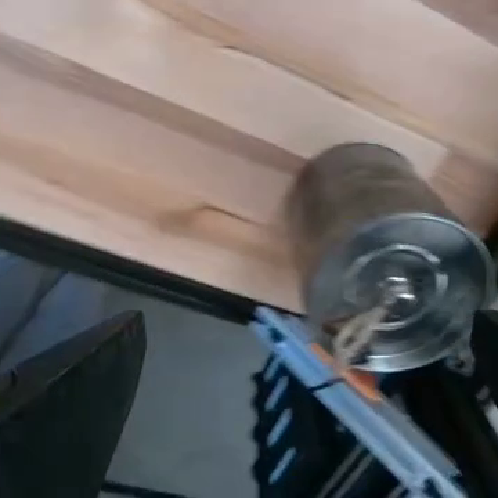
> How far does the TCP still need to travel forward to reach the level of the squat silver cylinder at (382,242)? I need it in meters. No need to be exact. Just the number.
0.06
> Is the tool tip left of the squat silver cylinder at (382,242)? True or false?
true
